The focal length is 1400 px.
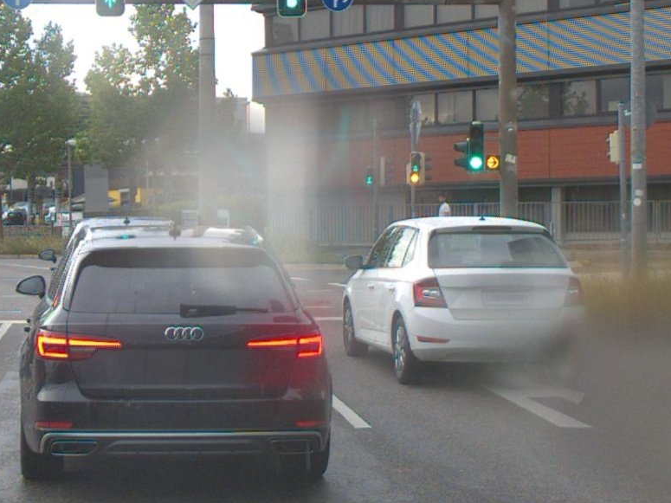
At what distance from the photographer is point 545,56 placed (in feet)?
182

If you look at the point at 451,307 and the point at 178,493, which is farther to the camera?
the point at 451,307

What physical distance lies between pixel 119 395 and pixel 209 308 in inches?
24.8

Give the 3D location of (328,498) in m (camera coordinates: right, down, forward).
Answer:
(-0.04, 1.22, 7.36)

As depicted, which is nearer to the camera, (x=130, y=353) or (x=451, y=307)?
(x=130, y=353)

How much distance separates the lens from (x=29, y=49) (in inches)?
2219

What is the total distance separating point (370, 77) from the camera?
6033cm

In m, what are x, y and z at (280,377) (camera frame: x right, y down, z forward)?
(-0.30, 0.63, 7.45)

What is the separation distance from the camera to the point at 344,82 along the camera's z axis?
6110 cm

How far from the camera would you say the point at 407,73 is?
59.1 m

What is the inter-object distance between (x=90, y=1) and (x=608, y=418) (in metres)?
16.4

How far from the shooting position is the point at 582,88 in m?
55.1

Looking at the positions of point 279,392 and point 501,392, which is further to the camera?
point 501,392

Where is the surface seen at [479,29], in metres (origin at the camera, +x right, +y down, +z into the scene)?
(5.73, -8.48, 56.96)

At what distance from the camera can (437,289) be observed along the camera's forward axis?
489 inches

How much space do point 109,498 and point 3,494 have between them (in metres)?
0.57

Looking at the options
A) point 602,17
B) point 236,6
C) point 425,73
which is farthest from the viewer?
point 425,73

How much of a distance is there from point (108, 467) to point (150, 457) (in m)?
0.22

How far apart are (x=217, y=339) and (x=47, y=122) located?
4869cm

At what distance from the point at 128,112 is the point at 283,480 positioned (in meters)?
40.6

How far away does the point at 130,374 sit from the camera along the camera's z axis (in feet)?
23.6

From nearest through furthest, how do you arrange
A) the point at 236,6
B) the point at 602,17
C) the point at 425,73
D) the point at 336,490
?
the point at 336,490 < the point at 236,6 < the point at 602,17 < the point at 425,73

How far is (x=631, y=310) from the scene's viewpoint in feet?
53.1
